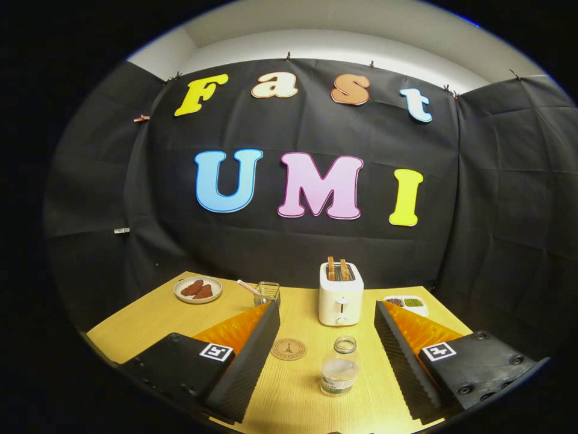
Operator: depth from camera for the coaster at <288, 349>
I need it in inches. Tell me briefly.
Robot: 14.4 in.
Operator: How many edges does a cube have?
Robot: Twelve edges
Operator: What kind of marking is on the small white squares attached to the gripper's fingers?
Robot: They carry black-and-white square marker patterns.
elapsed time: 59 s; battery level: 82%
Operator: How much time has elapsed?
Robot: The elapsed time is 59 seconds.
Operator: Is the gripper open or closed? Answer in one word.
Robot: Open
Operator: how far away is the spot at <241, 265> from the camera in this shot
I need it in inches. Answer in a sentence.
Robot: It's about 33.2 in away.
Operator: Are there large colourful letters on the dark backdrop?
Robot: Yes, large colourful letters are fixed to the dark backdrop.
